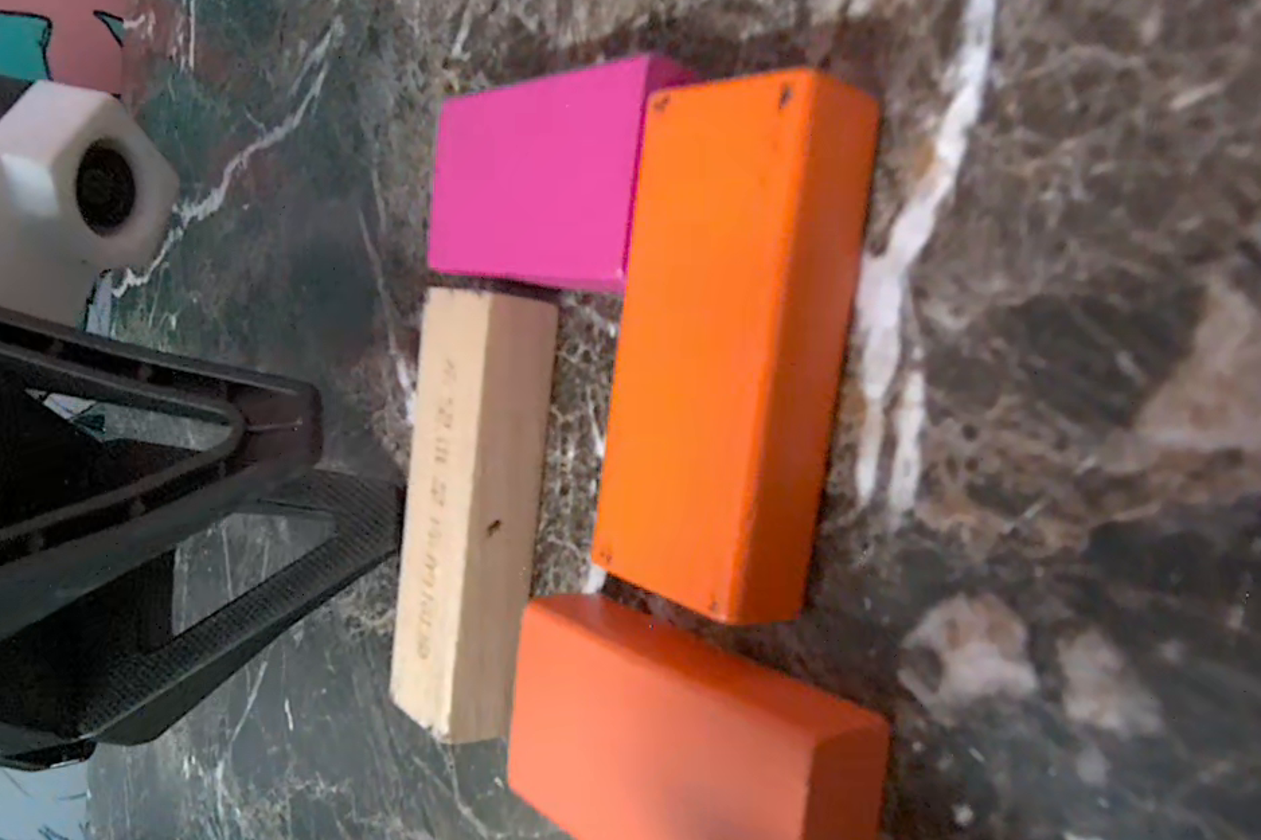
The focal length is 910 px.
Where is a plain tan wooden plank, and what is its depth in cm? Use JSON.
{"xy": [490, 338], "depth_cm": 15.2}
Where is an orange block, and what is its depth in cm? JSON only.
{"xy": [758, 147], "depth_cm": 10.6}
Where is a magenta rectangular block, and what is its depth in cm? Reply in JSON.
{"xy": [535, 163], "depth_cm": 14.0}
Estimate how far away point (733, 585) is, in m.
0.109
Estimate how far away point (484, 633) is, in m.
0.161
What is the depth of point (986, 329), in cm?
10.0
